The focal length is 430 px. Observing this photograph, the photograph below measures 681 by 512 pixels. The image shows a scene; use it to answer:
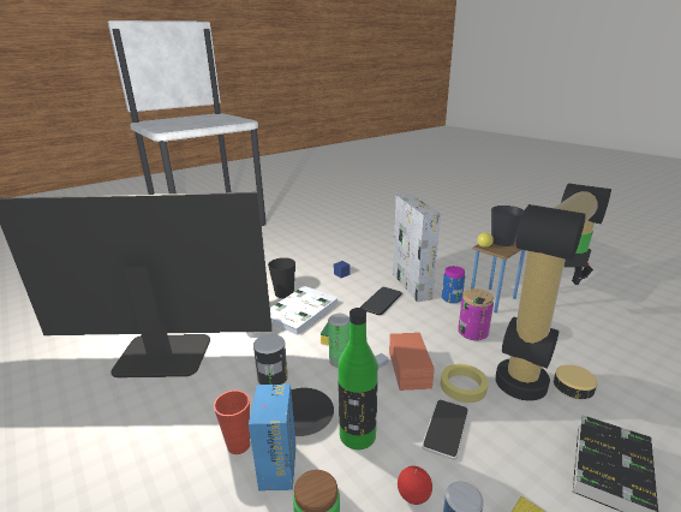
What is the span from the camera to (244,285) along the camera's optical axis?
1.033 meters

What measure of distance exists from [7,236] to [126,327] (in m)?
0.336

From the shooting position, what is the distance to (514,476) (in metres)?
0.795

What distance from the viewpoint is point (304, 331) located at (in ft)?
4.006

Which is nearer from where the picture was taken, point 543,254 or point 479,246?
point 543,254

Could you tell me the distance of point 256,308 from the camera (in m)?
1.061

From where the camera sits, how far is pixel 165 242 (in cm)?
98.1

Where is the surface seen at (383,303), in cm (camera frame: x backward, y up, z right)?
(-133.5, -15.0, 13.4)

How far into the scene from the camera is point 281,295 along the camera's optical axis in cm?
137.9

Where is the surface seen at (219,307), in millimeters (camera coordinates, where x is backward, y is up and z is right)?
(-1058, -129, -302)

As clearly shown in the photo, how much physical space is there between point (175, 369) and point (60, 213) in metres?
0.452

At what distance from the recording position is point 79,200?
3.068ft

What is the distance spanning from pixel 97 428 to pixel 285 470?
45.4 centimetres

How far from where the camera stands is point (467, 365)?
1.041 m

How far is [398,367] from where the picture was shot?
3.297 feet

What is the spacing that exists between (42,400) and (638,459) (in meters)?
1.257

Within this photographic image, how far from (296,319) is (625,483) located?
2.682ft

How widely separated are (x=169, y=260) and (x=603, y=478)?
0.974 m

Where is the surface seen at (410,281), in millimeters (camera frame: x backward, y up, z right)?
(-1385, -85, 224)
